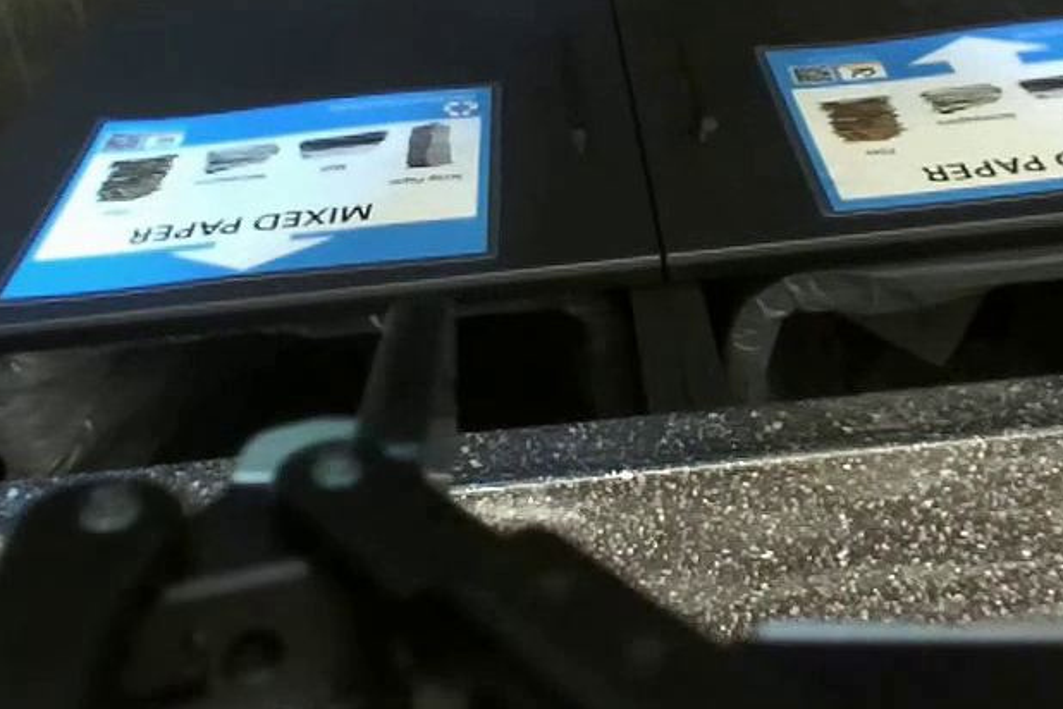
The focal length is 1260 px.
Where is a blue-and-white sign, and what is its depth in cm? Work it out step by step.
Position in the image: (317, 184)
Opposite edges: (53, 212), (489, 169)
Size in pixels = √((489 - 53)² + (212 - 169)²) = 438 px
Real size ≈ 27.8 cm
Distance = focal length × real size / size in pixels = 1260 × 27.8 / 438 = 80.0 cm
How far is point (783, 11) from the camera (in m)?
0.958
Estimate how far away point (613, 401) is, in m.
0.750
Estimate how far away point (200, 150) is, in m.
0.850
